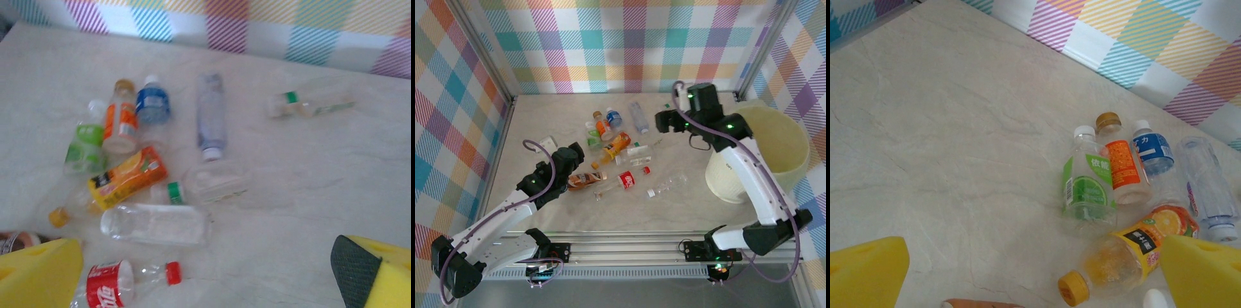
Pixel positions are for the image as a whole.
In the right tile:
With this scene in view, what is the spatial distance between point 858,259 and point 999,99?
366 mm

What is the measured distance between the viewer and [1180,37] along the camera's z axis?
45.6 cm

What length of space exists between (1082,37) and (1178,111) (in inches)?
10.64

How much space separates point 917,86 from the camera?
14.93 inches

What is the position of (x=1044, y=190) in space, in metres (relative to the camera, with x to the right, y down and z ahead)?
(0.017, 0.050, 0.353)

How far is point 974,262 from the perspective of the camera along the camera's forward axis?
0.276 meters

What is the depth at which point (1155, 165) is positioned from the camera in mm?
381

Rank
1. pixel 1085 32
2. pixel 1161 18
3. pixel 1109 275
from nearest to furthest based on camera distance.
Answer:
pixel 1109 275 → pixel 1161 18 → pixel 1085 32

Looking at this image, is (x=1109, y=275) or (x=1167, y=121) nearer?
(x=1109, y=275)

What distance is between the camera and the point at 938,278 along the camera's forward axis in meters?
0.257

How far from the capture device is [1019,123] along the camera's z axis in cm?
40.5

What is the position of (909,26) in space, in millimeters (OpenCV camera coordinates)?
(-218, -228, 444)

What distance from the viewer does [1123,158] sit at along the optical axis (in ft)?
1.163

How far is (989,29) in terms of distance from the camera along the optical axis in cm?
51.5

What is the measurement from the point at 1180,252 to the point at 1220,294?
1.7 centimetres

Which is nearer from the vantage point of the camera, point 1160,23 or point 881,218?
point 881,218

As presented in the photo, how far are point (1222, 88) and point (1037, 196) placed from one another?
0.443 metres

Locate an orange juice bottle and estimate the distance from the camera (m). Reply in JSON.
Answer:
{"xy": [1132, 253], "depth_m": 0.275}
